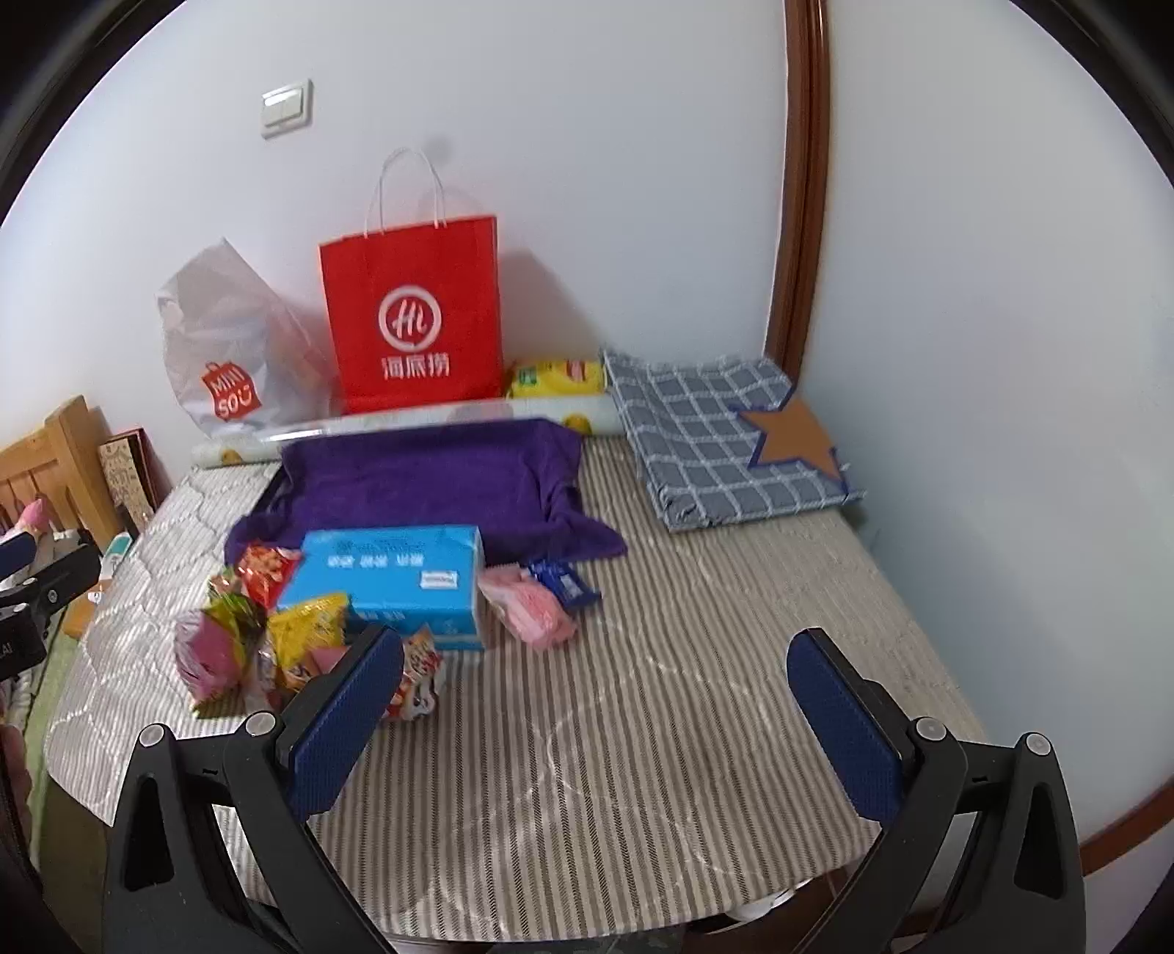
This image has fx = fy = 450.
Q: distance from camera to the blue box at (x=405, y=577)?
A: 294 millimetres
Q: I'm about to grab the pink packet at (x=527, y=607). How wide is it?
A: 39 millimetres
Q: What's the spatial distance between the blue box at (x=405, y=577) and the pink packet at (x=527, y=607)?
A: 90 millimetres
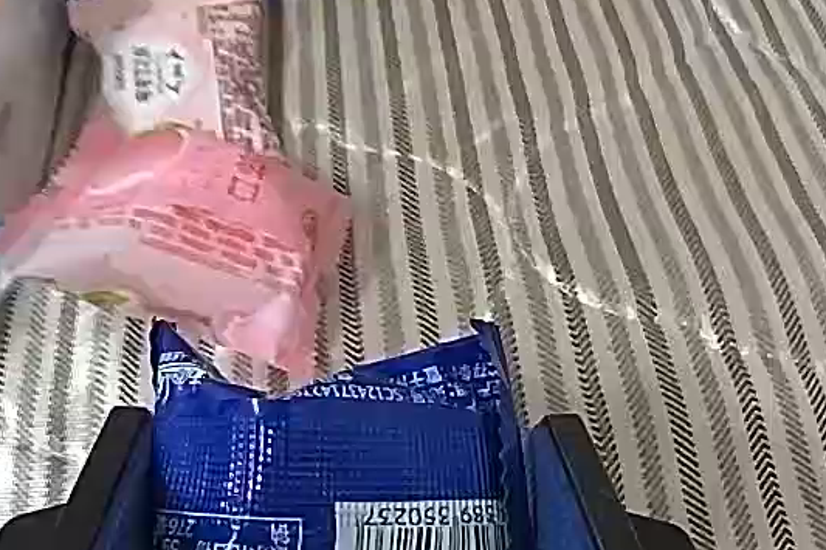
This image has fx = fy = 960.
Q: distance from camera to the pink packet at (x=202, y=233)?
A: 189 millimetres
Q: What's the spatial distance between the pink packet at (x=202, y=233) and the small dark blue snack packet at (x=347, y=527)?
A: 96 millimetres
